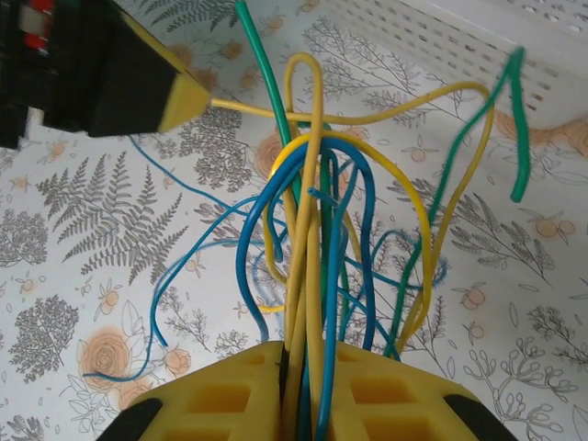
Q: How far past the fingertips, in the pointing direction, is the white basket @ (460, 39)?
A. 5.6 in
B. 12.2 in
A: A
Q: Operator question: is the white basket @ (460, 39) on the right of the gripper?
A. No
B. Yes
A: B
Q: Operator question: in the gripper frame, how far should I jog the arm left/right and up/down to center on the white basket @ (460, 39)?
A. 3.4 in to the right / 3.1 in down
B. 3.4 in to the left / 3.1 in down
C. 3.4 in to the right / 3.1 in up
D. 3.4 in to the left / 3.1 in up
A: C
